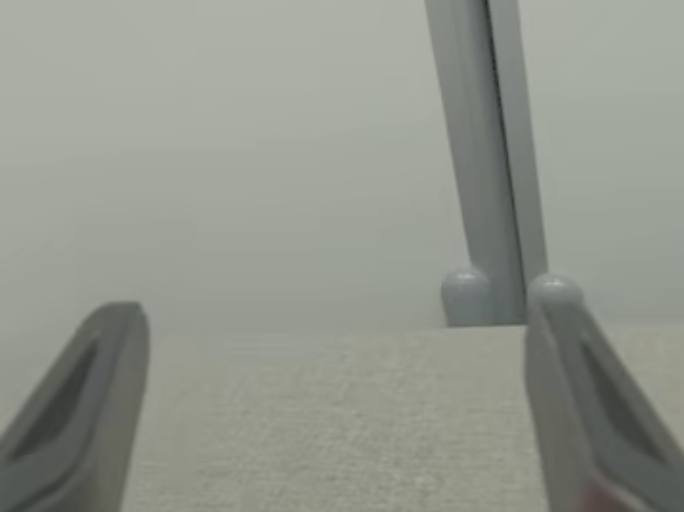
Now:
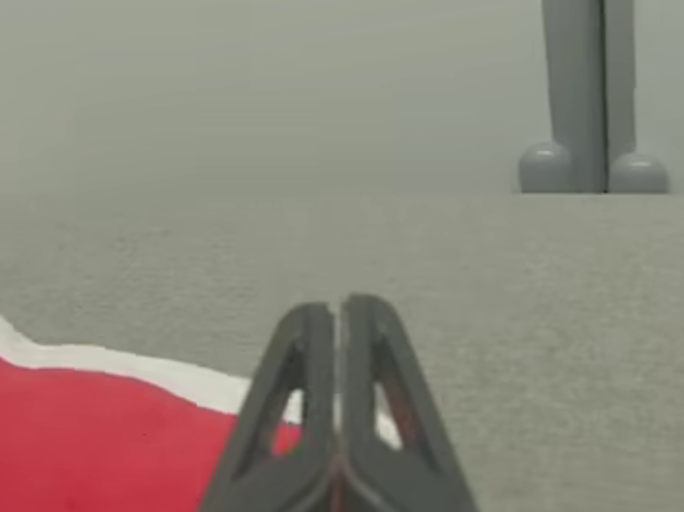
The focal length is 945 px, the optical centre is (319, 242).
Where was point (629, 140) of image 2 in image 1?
[542, 262]
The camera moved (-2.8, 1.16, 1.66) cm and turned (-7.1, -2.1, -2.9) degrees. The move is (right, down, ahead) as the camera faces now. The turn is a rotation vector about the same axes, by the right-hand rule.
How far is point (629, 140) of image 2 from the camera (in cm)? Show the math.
Same point in image 1: (542, 262)
Lens distortion: small
With the camera's turn undone = (542, 262) rotated by (7.1, 2.1, 2.9) degrees = (582, 157)
Parallax in x = 582 − 629 = -47 px
Pixels from centre = 582 − 319 = 263 px
Depth = (focal length × move right − pixels from centre × move ahead) ÷ parallax = (945 × (-2.8) − 263 × 1.66) ÷ (-47) = (-2646 − 436.58) ÷ (-47) = -3082.58 ÷ (-47) = 65.6 cm
